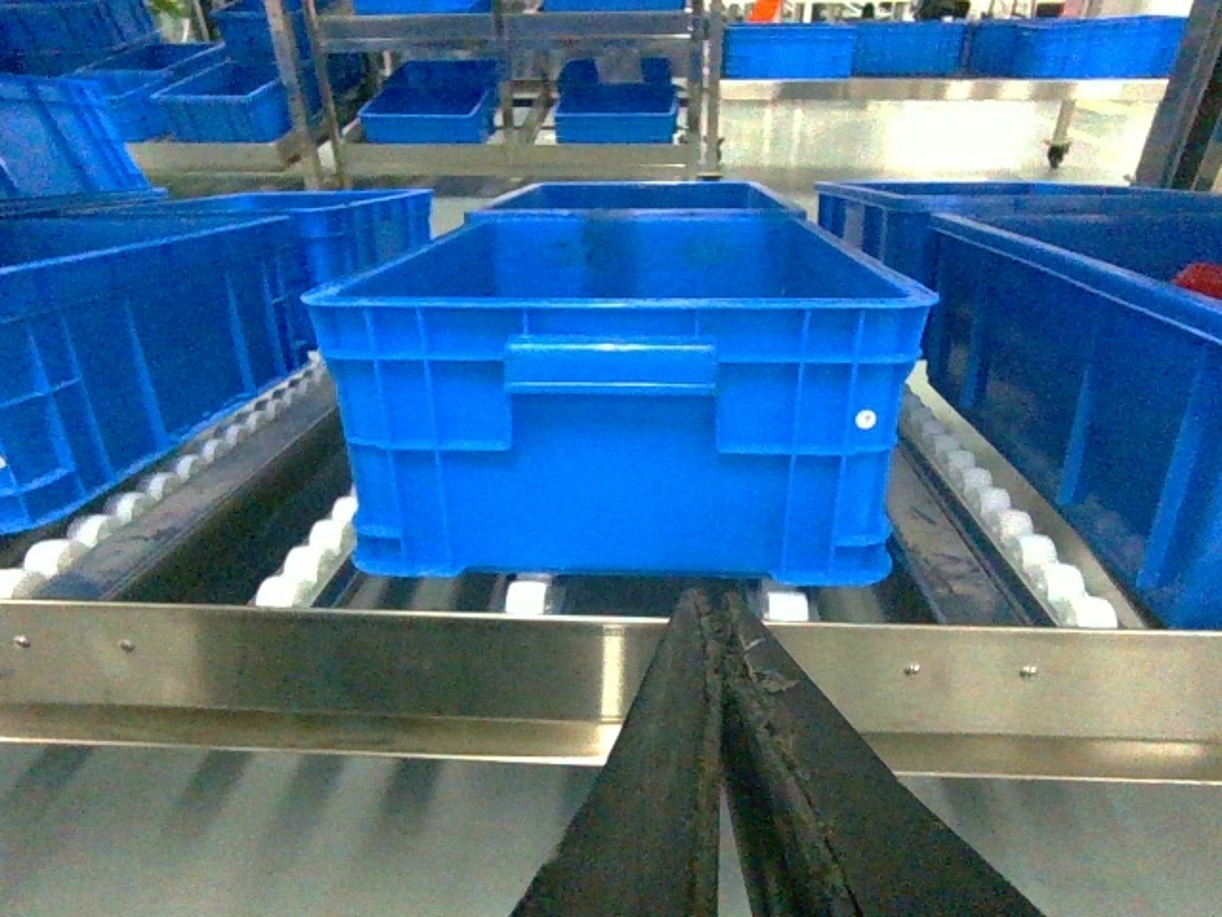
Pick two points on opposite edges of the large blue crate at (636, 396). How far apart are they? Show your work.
True size ≈ 29.0 cm
Edge pixels: (339, 391), (898, 402)
Apparent size = sqrt((898 - 339)^2 + (402 - 391)^2) = 559 px
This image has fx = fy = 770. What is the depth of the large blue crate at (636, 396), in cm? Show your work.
Depth = focal length * true size / apparent size = 770 * 29.0 / 559 = 39.9 cm
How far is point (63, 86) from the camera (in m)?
1.094
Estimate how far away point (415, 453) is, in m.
0.410
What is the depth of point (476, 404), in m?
0.395
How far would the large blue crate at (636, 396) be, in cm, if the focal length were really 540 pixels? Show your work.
Depth = focal length * true size / apparent size = 540 * 29.0 / 559 = 28.0 cm
